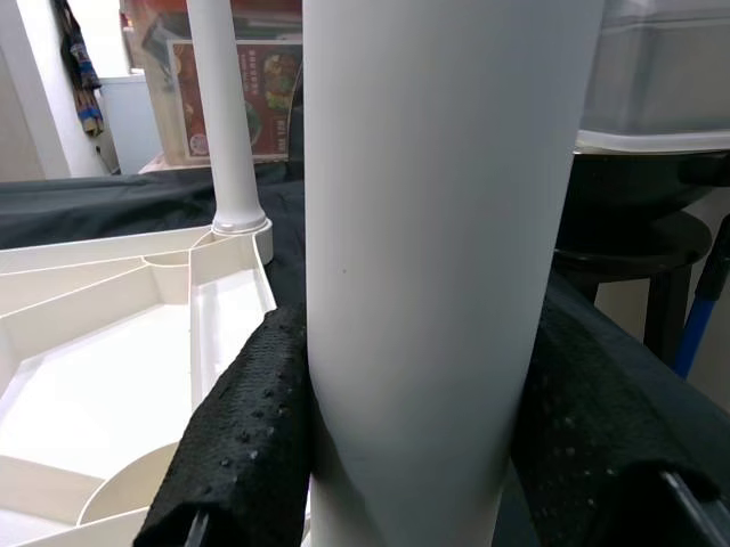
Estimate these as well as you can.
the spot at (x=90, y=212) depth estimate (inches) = 22.9
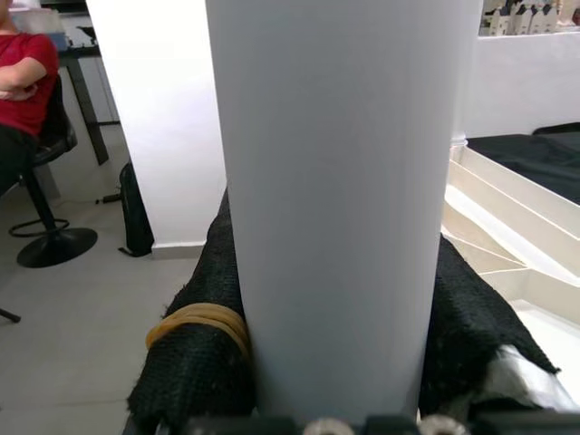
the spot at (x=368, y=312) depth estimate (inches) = 2.2
